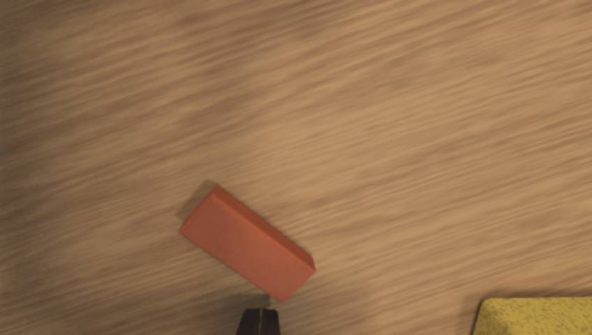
1. Under 2 inches from my fingertips to the block at x=248, y=244?
yes
2. The distance from the gripper fingertips to the spot at x=466, y=100 is what (inches)? Just the number.
4.1
3. Would the gripper have to move left or right to meet the spot at x=173, y=233?
left
4. How far is it, along the gripper's heading, from the fingertips to the spot at x=173, y=233 (inches)? Just the number.
0.5
5. Tell me if the tool tip is pointed at the spot at x=216, y=267 with no more than 0.4 inches of miss.
no
6. In gripper-forward terms, how far away is the spot at x=216, y=267 from the tips (inches)? Just the number.
0.4
